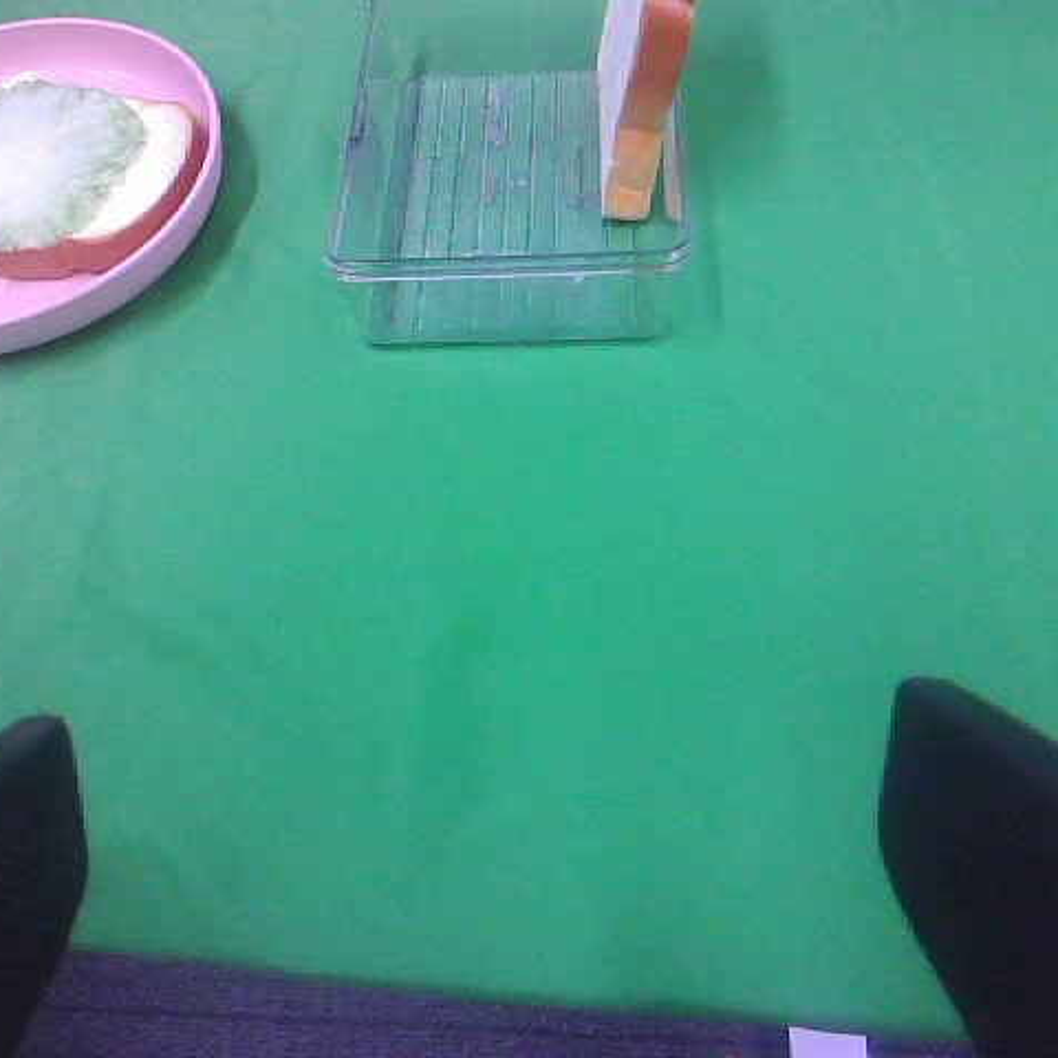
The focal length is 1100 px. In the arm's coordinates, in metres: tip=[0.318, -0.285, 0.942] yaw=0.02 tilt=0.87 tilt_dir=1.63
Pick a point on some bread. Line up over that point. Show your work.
Bread: at (644, 45)
Going straight down, the gripper lands at: (479, 971)
Offset right in the picture: about 0.063 m
Offset up in the picture: about 0.295 m
Picture right, in the arm's axes = (cos(yaw), sin(yaw)) = (cos(0.02), sin(0.02)) = (1.000, 0.020)
Picture up, in the arm's axes = (-sin(yaw), cos(yaw)) = (-0.020, 1.000)
Move = offset right * picture right + offset up * picture up = 0.063 * (1.000, 0.020) + 0.295 * (-0.020, 1.000) = (0.057, 0.296) m
New position = tip + move = (0.318, -0.285) + (0.057, 0.296) = (0.375, 0.011) m
Distance to move = sqrt(0.057^2 + 0.296^2) = 0.301 m
Lined up to begin with (within 0.02 m)? 0.301 >= 0.02, so no
